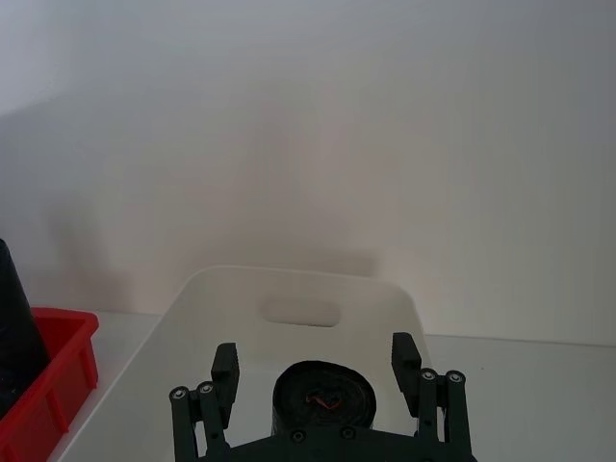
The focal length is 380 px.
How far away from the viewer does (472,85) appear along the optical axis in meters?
0.327

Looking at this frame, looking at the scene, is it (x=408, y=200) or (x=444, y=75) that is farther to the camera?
(x=408, y=200)

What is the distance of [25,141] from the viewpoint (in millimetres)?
380

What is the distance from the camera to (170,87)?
1.144ft

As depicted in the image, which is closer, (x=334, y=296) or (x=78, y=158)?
(x=334, y=296)

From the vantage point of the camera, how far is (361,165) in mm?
369

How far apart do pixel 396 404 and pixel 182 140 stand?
306 mm

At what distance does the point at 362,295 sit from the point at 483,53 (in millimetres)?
232

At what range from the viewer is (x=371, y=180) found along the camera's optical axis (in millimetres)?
375

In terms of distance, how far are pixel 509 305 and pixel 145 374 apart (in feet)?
1.256

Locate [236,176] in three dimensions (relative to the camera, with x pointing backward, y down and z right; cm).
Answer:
(-38.3, -5.5, -7.2)

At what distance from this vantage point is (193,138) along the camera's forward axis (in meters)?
0.369

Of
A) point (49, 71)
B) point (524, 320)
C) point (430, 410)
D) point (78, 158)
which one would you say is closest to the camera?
point (430, 410)

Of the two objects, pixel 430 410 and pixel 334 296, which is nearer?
pixel 430 410

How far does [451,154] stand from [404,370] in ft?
0.850

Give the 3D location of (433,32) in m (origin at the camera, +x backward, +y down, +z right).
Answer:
(-0.311, -0.165, 0.104)

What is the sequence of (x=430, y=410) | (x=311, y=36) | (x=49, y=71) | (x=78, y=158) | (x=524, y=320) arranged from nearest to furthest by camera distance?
(x=430, y=410) → (x=311, y=36) → (x=49, y=71) → (x=78, y=158) → (x=524, y=320)

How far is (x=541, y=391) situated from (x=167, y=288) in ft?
1.379

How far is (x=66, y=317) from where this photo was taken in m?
0.341

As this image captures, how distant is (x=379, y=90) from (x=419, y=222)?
139 millimetres

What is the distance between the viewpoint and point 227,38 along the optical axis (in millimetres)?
327

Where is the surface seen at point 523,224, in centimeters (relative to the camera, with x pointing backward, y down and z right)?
(-38.2, -0.7, 21.9)

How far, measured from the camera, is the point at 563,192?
0.363m
